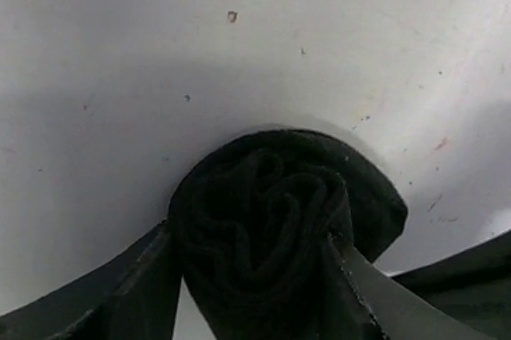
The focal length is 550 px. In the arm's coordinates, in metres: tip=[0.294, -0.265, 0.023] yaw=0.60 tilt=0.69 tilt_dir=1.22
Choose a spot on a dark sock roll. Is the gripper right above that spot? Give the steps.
Dark sock roll: at (253, 210)
Going straight down, the gripper lands at: (247, 236)
Error right in the picture ≈ 0.002 m
Error up in the picture ≈ 0.007 m
Picture right, in the arm's axes = (cos(yaw), sin(yaw)) = (cos(0.60), sin(0.60)) = (0.825, 0.565)
Picture up, in the arm's axes = (-sin(yaw), cos(yaw)) = (-0.565, 0.825)
Move = error right × picture right + error up × picture up = 0.002 × (0.825, 0.565) + 0.007 × (-0.565, 0.825) = (-0.002, 0.007) m
Target = tip + move = (0.294, -0.265) + (-0.002, 0.007) = (0.292, -0.258) m
Distance to move = √((-0.002)² + 0.007²) = 0.007 m
Lined up (within 0.02 m)? 0.007 < 0.02, so yes
